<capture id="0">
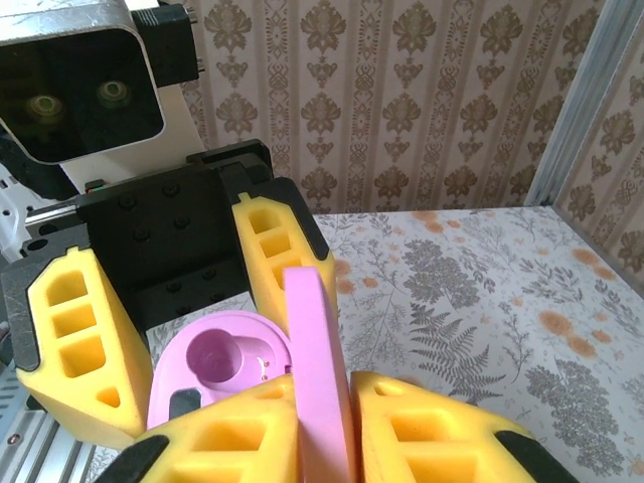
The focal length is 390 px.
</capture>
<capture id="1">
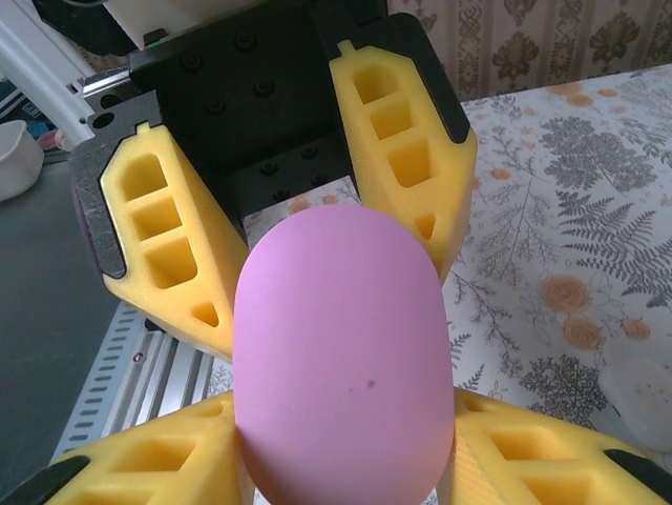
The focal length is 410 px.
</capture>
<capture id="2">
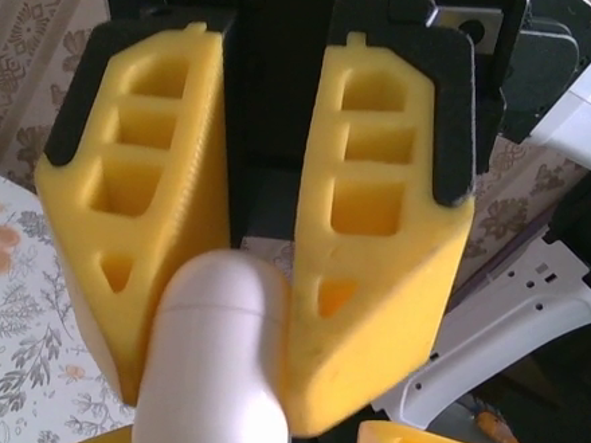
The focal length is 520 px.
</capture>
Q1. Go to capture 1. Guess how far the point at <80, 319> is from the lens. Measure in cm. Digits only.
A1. 45.4

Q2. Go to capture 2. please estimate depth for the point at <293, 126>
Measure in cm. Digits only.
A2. 13.0

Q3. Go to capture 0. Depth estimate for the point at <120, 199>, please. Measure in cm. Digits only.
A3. 14.5

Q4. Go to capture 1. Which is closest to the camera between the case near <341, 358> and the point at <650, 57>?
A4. case near <341, 358>

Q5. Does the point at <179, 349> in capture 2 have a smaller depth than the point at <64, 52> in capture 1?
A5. yes

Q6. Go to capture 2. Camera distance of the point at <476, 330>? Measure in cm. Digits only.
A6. 40.6

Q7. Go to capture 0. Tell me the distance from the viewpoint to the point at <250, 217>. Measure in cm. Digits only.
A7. 14.2

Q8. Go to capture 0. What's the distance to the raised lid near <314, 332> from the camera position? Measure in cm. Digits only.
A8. 7.4

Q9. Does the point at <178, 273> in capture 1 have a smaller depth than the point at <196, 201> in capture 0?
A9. yes

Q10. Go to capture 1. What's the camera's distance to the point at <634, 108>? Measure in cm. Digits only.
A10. 51.3

